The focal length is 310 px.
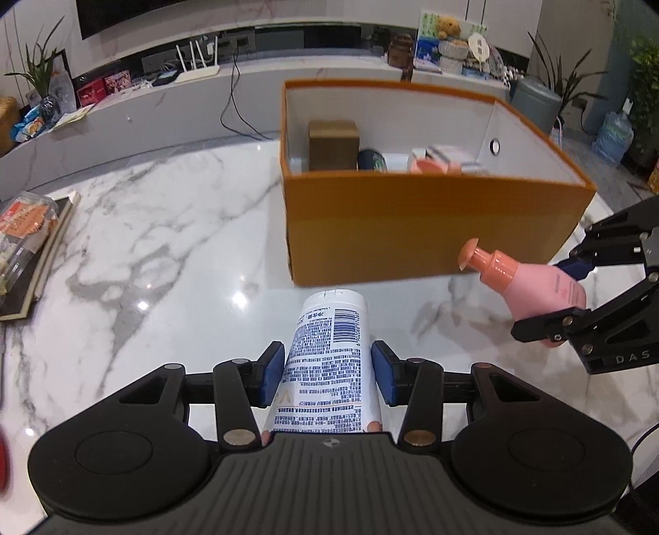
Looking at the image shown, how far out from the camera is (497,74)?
3.885ft

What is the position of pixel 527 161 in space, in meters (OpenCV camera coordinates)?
(0.242, -0.140, 0.302)

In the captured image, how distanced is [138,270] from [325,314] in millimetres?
231

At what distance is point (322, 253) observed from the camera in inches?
9.09

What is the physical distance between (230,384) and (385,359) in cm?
6.4

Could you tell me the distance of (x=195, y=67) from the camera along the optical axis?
106.0 cm

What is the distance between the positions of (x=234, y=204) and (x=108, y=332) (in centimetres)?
19.6

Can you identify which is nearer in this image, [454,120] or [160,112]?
[454,120]

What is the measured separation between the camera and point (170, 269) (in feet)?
0.90

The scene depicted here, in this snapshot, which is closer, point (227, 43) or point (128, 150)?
point (227, 43)

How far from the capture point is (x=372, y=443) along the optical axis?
6.0 centimetres

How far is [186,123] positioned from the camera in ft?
3.71

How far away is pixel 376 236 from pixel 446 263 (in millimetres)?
80

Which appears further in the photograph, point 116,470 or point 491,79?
point 491,79

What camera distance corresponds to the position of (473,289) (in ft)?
0.88

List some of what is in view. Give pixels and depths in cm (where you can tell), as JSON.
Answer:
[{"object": "book", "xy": [49, 256]}, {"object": "orange box", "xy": [412, 231], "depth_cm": 22.1}, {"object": "router", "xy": [198, 70], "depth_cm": 105.0}, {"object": "brown carton", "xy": [333, 144], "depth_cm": 32.7}, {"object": "barcode", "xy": [346, 326], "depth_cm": 14.7}]

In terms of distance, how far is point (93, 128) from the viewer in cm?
100.4

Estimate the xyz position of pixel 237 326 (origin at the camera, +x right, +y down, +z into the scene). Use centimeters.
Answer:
(-7.6, 4.2, 24.1)
